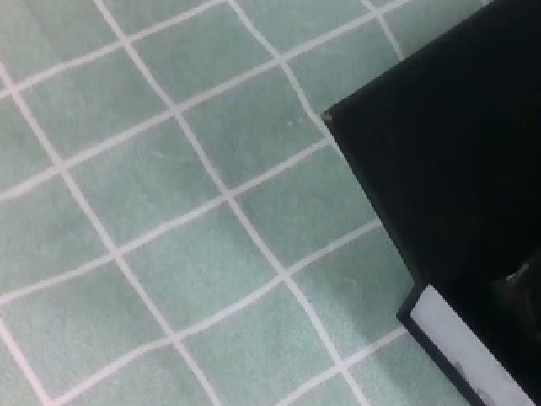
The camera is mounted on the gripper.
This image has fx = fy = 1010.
### Looking at this photo, what's the depth of pixel (x=144, y=21)? Round it. Say it as you would aloud.
forty-two centimetres

### Looking at this photo, what's the depth of pixel (x=149, y=196)? Round it. Say it as you would aloud.
thirty-nine centimetres

### Looking at this photo, what's the depth of the case near (x=477, y=364)? Round it. Say it as you would aloud.
thirty-three centimetres

### Looking at this photo, what's the depth of pixel (x=336, y=80)? Round it. Say it as you would aloud.
forty-one centimetres

### Looking at this photo, what's the depth of pixel (x=113, y=280)? Round it. Say it as you would aloud.
thirty-seven centimetres

### Looking at this photo, what's the depth of pixel (x=277, y=287)? Round it. Say it as you would aloud.
thirty-seven centimetres

